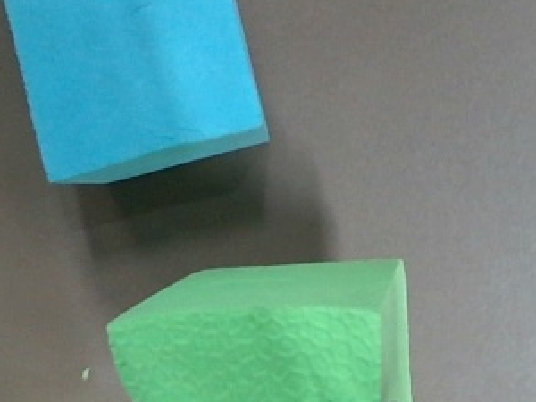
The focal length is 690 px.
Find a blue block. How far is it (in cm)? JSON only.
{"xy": [140, 86], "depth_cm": 18.9}
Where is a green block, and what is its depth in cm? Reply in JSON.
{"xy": [263, 367], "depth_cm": 14.0}
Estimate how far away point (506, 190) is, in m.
0.24
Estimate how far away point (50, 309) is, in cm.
25.2
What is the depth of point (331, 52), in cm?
24.7
